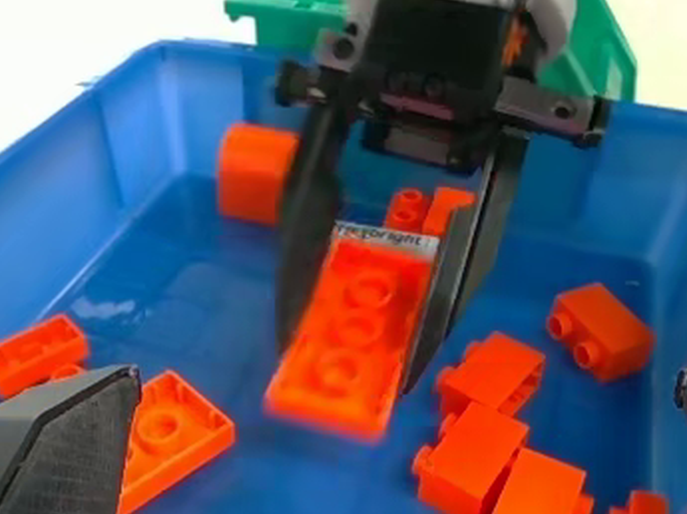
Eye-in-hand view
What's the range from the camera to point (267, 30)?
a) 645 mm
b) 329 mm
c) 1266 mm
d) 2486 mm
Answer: b
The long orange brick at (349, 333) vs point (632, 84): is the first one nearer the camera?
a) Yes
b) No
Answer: a
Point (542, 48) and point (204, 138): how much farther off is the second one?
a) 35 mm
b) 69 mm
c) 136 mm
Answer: c
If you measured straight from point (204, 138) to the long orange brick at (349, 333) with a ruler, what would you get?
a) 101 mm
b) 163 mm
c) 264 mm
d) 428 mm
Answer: b
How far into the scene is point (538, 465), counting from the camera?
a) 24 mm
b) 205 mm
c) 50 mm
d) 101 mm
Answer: b
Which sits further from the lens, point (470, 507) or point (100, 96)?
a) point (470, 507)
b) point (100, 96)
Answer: b
